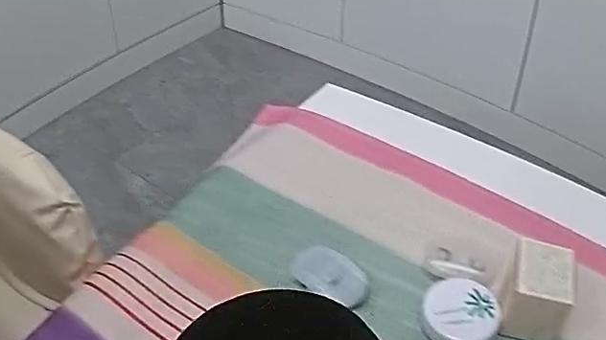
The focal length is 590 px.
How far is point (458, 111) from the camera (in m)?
1.29
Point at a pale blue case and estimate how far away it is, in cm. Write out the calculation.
Location: (329, 273)
Edges: (294, 258), (369, 291)
Size in pixels = sqrt((369 - 294)^2 + (291 - 258)^2) = 82 px
Actual size: about 5.9 cm
Depth = focal length * actual size / size in pixels = 590 * 5.9 / 82 = 42.5 cm
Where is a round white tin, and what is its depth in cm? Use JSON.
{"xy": [462, 315], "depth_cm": 38.5}
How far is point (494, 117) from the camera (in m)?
1.24
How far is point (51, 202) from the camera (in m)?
0.43
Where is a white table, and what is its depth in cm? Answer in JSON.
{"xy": [591, 214], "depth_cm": 46.7}
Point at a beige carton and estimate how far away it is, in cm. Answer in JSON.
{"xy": [545, 276], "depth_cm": 36.2}
